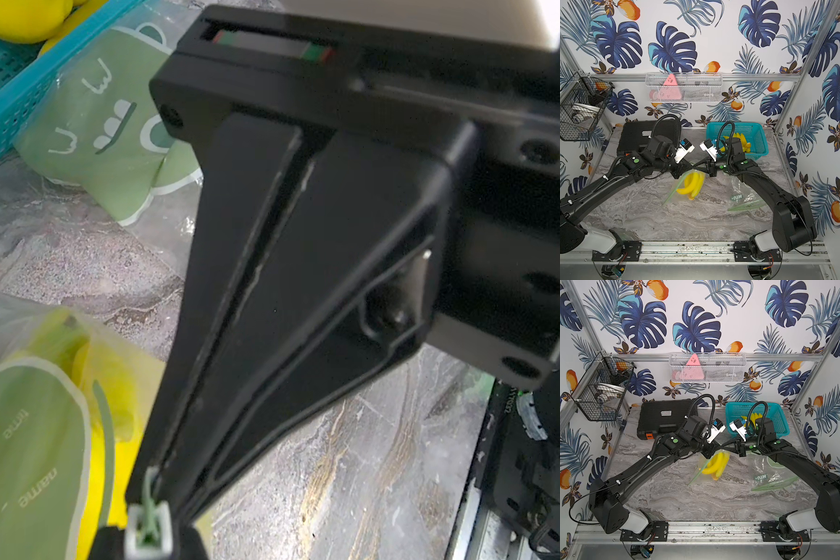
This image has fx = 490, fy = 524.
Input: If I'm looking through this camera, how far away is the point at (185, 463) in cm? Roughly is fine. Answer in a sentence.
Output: Seen from the camera, the point at (185, 463) lies at a depth of 10 cm.
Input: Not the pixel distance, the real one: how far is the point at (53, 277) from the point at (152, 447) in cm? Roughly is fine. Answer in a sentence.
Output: The straight-line distance between the point at (53, 277) and the point at (152, 447) is 29 cm.
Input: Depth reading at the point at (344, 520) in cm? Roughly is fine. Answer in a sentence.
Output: The camera sees the point at (344, 520) at a depth of 38 cm.
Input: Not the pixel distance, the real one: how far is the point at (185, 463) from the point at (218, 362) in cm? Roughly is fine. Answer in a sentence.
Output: The point at (218, 362) lies at a distance from the point at (185, 463) of about 2 cm.
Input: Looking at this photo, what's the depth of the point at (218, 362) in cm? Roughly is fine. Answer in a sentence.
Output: The camera sees the point at (218, 362) at a depth of 10 cm.
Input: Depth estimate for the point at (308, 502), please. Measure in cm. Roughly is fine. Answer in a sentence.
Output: The range from the camera to the point at (308, 502) is 37 cm.
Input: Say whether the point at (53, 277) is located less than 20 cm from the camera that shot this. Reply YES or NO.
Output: NO
